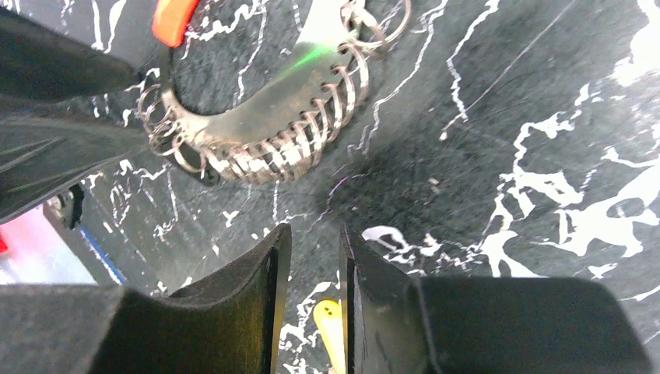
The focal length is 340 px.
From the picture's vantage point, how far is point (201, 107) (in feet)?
0.591

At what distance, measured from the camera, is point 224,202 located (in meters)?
0.200

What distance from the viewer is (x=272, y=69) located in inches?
5.83

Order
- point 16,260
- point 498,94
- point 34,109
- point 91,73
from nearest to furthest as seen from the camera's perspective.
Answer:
point 498,94 → point 34,109 → point 91,73 → point 16,260

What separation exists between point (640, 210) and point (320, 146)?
10.8 cm

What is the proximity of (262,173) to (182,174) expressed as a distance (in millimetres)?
76

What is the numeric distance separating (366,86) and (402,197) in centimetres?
4.6

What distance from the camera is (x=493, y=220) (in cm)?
12.2

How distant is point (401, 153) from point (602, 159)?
0.204ft

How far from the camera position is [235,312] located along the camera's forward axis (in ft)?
0.198

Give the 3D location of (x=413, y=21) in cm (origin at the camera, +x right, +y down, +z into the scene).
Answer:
(2.8, -5.6, 11.2)

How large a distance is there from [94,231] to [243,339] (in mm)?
339

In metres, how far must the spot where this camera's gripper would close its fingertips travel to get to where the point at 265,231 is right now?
0.050

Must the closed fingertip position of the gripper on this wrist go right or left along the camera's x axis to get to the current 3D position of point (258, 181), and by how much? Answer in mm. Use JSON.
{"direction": "left", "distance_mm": 29}

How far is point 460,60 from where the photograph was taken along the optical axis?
10.9cm

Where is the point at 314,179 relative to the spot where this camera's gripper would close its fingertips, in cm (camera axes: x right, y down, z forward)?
(0.0, -2.3, 0.9)

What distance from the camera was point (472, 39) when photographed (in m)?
0.105

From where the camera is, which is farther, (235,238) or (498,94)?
(235,238)

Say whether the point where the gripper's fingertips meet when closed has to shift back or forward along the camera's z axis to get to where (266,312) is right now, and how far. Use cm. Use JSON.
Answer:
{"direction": "back", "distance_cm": 5.9}

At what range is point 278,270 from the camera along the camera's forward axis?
0.111 metres

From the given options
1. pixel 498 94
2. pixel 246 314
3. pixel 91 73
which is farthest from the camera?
pixel 91 73

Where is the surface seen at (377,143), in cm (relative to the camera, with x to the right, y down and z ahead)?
(1.9, -1.9, 13.5)

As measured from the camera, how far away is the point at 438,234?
136 millimetres

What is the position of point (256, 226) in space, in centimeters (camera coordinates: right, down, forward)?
(-4.2, 2.0, 19.3)

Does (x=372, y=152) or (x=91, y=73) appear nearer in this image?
(x=372, y=152)

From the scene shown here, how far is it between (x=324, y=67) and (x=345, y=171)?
0.143 feet

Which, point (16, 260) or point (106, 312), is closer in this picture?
point (106, 312)
